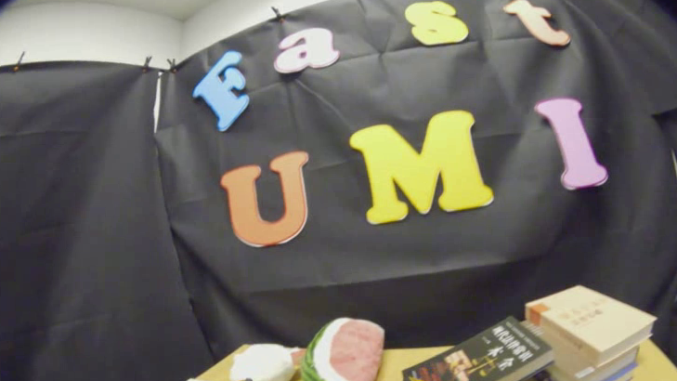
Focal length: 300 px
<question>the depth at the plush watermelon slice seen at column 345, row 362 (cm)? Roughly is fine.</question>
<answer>45 cm</answer>
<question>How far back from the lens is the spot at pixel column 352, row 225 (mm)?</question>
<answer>846 mm</answer>
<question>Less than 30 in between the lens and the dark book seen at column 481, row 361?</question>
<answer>yes</answer>
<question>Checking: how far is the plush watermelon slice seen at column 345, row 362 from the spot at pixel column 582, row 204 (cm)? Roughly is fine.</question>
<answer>79 cm</answer>
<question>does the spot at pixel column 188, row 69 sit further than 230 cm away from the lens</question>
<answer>no</answer>
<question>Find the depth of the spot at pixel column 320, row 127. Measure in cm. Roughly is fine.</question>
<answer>93 cm</answer>
